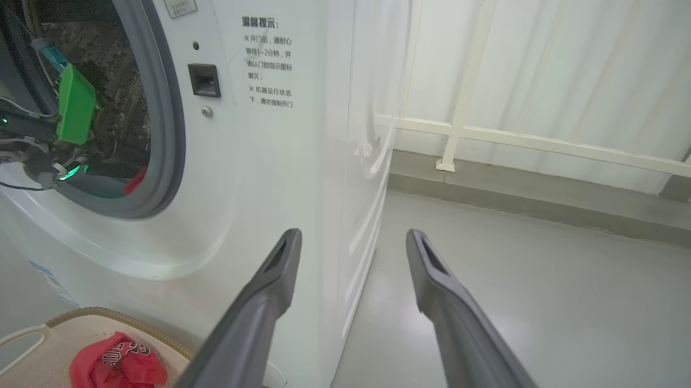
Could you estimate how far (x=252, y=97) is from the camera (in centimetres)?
16.6

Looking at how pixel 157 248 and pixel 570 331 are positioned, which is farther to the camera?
pixel 570 331

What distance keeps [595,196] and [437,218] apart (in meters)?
0.619

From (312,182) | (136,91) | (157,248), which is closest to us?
(312,182)

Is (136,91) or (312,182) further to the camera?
(136,91)

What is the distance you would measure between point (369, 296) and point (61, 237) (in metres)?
0.559

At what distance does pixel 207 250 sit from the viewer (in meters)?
0.283

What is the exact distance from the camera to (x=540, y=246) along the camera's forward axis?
0.831 metres

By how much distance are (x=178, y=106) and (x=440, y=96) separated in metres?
1.025

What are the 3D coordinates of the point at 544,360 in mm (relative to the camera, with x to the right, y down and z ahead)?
(397, 285, 513)

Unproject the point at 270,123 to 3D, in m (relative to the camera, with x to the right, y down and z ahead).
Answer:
(-0.049, -0.062, 0.172)

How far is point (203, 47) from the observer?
0.581ft

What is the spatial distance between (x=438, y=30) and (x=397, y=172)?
0.518 metres

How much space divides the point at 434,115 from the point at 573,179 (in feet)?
2.093

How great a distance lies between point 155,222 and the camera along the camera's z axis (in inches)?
11.97

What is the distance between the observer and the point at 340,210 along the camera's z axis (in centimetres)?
25.4

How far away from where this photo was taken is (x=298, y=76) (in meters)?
0.152

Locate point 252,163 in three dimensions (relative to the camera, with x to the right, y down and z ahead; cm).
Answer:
(-6.8, -3.9, 19.2)

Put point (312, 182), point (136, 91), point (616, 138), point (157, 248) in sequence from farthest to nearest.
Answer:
1. point (616, 138)
2. point (136, 91)
3. point (157, 248)
4. point (312, 182)

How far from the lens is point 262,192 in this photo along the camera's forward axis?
0.668 ft

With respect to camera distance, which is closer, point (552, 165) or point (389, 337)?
point (389, 337)

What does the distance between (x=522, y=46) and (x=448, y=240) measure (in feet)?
2.335

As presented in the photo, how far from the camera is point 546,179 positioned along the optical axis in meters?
1.056
